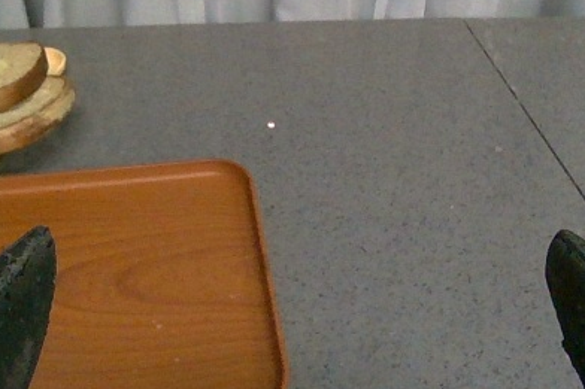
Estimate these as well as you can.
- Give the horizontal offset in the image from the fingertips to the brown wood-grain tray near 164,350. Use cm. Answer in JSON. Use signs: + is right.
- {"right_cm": -6.0}
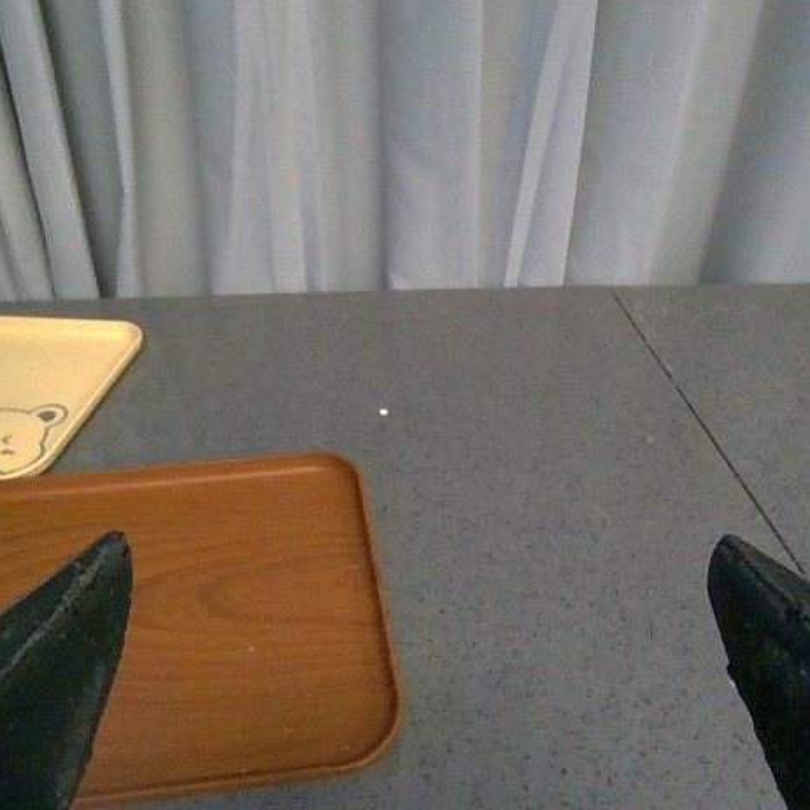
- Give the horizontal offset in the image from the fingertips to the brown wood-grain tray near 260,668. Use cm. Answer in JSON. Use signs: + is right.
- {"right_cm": -6.1}
